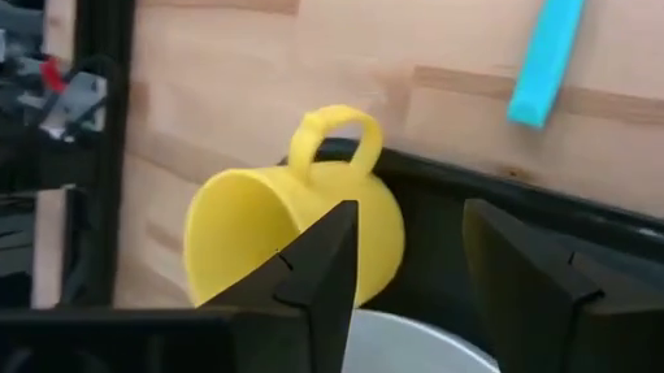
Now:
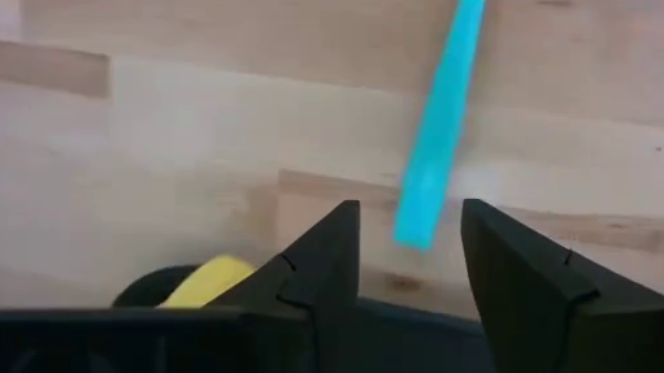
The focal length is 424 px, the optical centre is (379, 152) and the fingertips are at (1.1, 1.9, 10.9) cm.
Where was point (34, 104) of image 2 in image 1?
[249, 25]
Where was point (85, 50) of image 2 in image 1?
out of view
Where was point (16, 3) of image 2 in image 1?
out of view
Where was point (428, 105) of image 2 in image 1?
[547, 0]
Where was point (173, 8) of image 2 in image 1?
out of view
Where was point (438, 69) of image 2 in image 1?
out of view
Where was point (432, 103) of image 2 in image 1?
out of view
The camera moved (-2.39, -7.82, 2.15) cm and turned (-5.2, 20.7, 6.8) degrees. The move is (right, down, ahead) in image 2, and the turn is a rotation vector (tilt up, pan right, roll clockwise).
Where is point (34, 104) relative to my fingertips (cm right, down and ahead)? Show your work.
In image 1: (249, 25)
Lens distortion: small
With the camera's turn undone = (249, 25) rotated by (5.2, -20.7, -6.8) degrees = (19, -21)
Parallax in y = -21 - 104 = -125 px
Pixels from centre = -21 - 152 = -173 px
Depth = (focal length * move down - pixels from centre * move ahead) / parallax = (424 * (-7.82) - (-173) * 2.15) / (-125) = (-3315.68 - (-371.95)) / (-125) = -2943.73 / (-125) = 23.5 cm
Right of the camera: about -19.4 cm
Down from the camera: about -2.7 cm
Offset = (right, down, depth) - fingertips = (-19.4, -2.7, 23.5) - (1.1, 1.9, 10.9) = (-20.5, -4.6, 12.6) cm
Between the fingers? no
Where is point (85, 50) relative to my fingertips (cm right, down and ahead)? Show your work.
In image 1: out of view, so can't triangulate
Estimated depth: about 22.0 cm
Right of the camera: about -15.5 cm
Down from the camera: about -5.4 cm
Offset = (right, down, depth) - fingertips = (-15.5, -5.4, 22.0) - (1.1, 1.9, 10.9) = (-16.6, -7.3, 11.1) cm
Between the fingers? no
